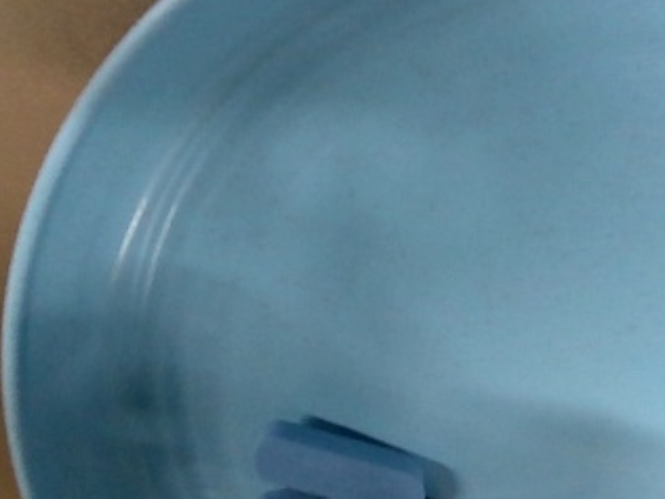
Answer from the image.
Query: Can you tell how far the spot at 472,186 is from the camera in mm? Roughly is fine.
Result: It's roughly 129 mm from the lens.
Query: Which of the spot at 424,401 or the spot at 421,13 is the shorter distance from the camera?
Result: the spot at 421,13
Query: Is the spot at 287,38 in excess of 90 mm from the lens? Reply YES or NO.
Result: YES
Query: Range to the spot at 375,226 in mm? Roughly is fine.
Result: Estimated at 136 mm.
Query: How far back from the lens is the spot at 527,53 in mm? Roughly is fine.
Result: Roughly 117 mm from the viewpoint.
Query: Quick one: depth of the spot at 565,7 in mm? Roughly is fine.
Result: About 111 mm from the camera.
